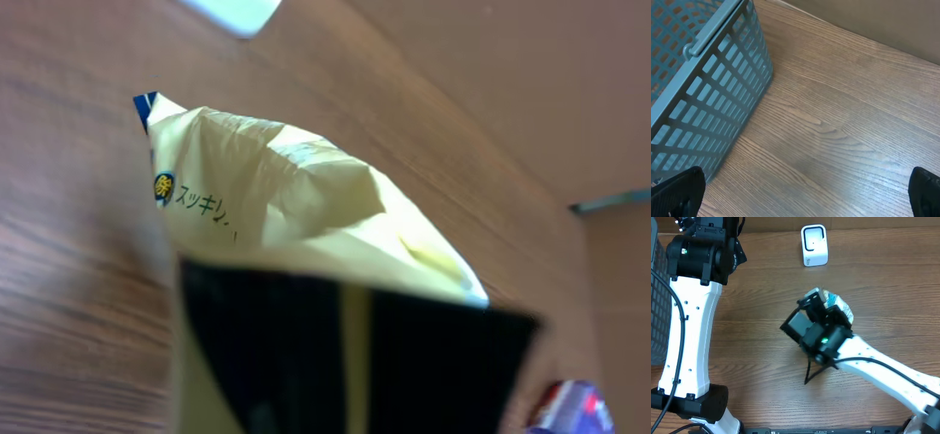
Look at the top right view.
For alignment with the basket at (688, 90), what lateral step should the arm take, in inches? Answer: Left 5.8 inches
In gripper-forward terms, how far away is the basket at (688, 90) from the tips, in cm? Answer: 16.3 centimeters
